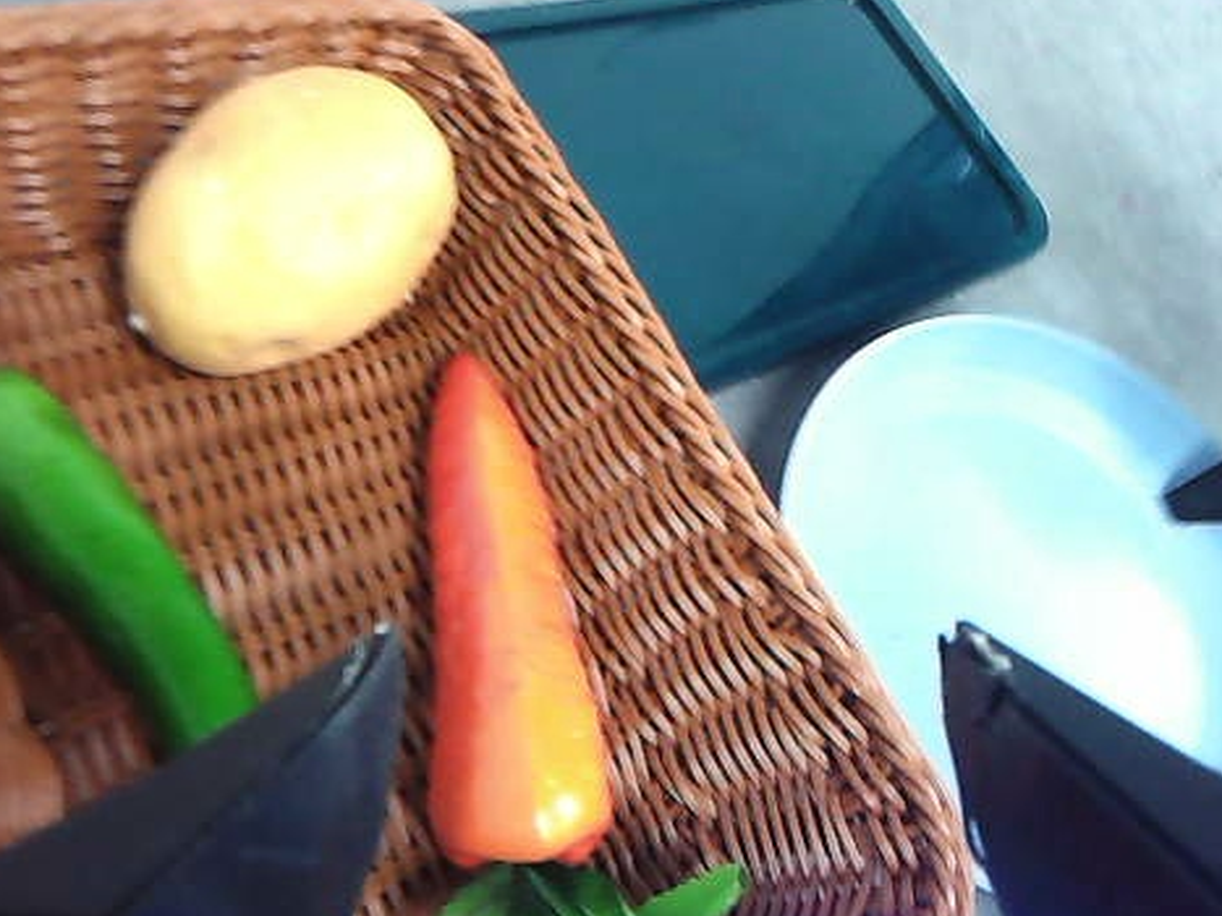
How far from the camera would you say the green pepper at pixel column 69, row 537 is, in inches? 9.8 in, roughly.
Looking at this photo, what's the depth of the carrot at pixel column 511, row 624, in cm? Somewhere near 27.9 cm.
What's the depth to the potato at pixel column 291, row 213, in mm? Depth: 278 mm.
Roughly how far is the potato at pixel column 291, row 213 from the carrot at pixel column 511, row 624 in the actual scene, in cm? approx 10.9 cm
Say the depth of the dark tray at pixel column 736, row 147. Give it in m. 0.462 m.
